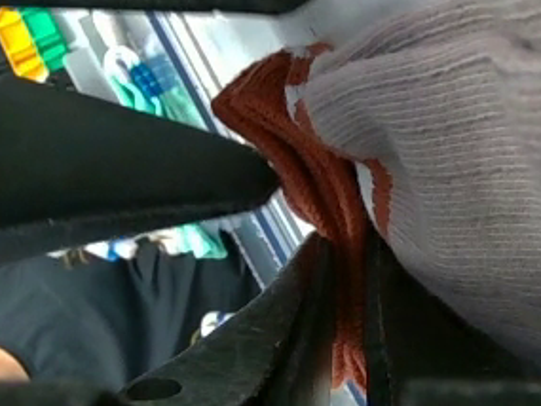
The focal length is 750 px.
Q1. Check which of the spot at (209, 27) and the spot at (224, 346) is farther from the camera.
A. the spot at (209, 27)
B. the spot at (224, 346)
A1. A.

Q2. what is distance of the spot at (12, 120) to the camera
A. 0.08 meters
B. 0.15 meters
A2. B.

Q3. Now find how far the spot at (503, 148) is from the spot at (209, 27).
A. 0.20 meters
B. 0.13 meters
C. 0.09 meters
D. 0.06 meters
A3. A.

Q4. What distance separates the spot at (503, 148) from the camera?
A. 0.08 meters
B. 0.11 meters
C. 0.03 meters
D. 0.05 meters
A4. A.

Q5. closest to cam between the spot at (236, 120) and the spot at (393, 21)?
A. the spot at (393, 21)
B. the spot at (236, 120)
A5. A.

